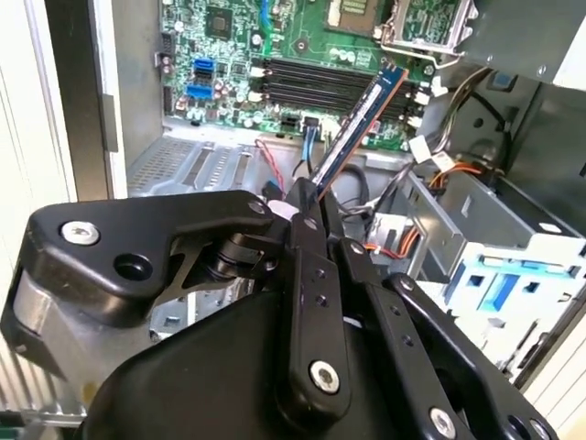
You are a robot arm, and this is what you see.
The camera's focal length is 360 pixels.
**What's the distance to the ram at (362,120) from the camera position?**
It's roughly 143 mm from the lens.

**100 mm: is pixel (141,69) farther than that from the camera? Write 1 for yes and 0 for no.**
1

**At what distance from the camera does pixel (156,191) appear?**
Somewhere near 250 mm.

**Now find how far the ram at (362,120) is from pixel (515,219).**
I get 192 mm.

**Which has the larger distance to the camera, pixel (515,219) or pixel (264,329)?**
Pixel (515,219) lies farther out.

